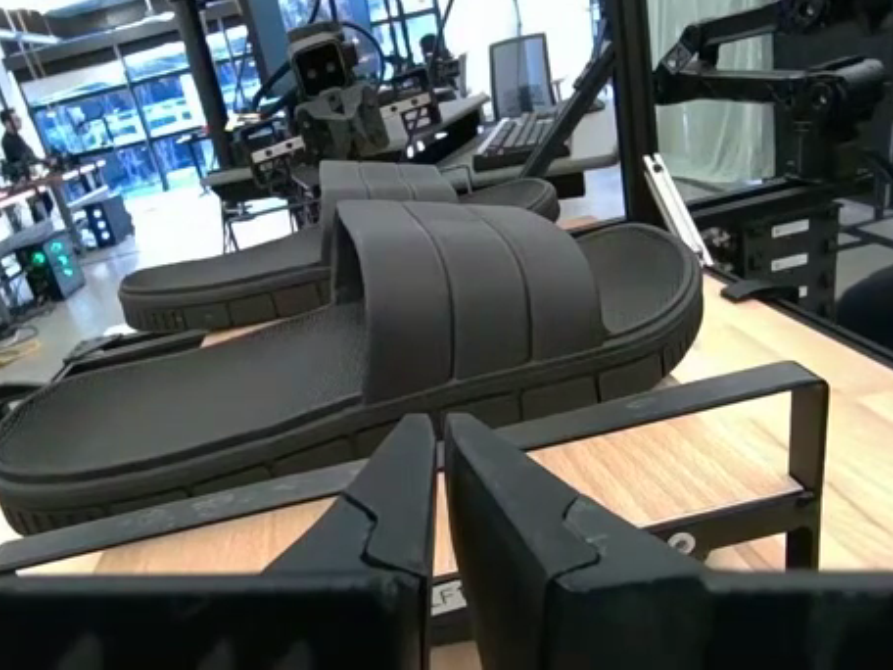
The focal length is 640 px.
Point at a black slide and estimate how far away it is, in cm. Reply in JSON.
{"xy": [502, 320], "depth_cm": 20.1}
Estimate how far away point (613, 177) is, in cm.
92.5
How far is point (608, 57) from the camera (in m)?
0.719
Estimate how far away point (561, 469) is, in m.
0.199
